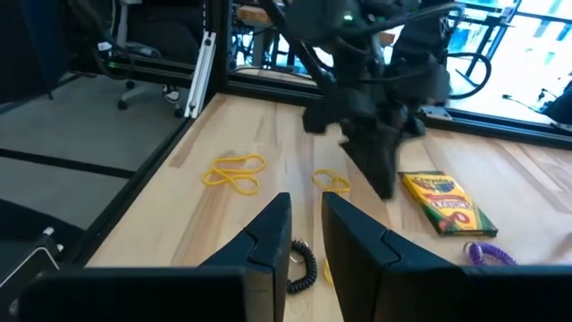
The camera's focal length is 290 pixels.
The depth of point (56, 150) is 1.662 m.
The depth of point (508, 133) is 0.546 m.
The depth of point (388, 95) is 0.303 m.
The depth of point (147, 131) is 1.950 m.
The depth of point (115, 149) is 1.741 m.
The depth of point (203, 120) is 0.454 m.
